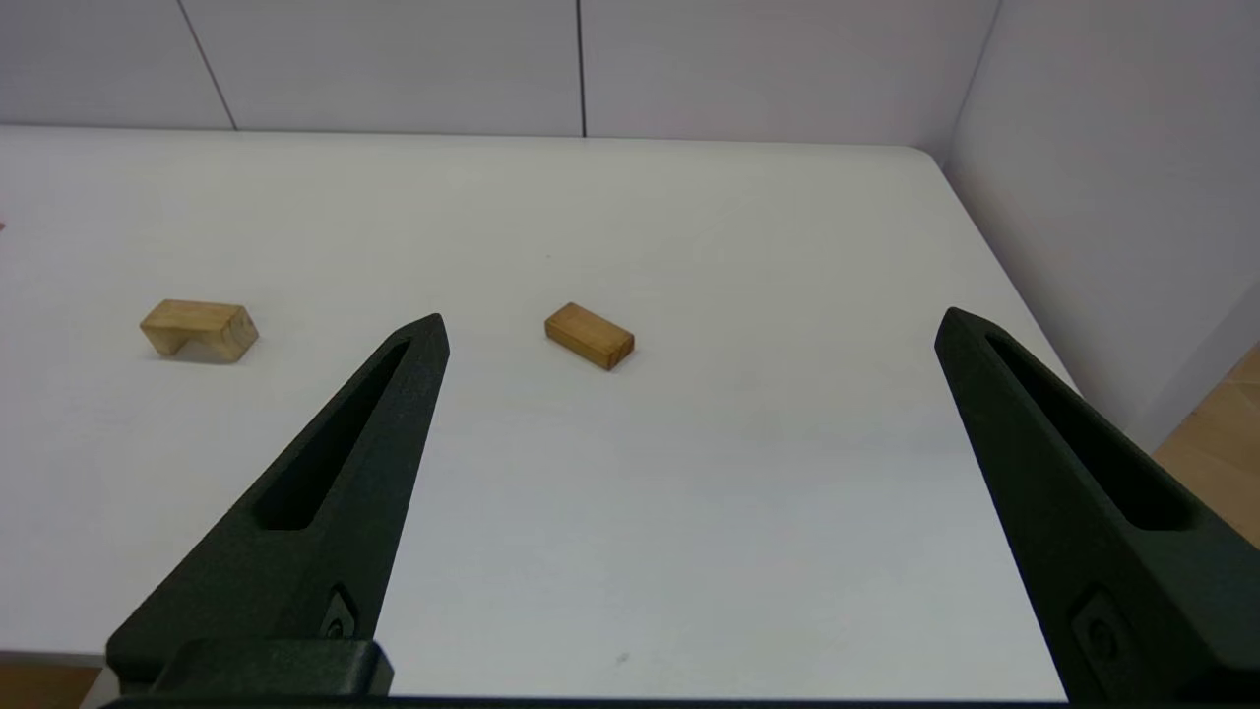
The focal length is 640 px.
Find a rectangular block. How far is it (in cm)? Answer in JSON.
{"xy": [590, 336], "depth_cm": 42.9}
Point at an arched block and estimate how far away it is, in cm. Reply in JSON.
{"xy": [199, 329], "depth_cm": 41.6}
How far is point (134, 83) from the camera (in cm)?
66.7
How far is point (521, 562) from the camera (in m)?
0.325
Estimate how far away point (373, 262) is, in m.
0.527
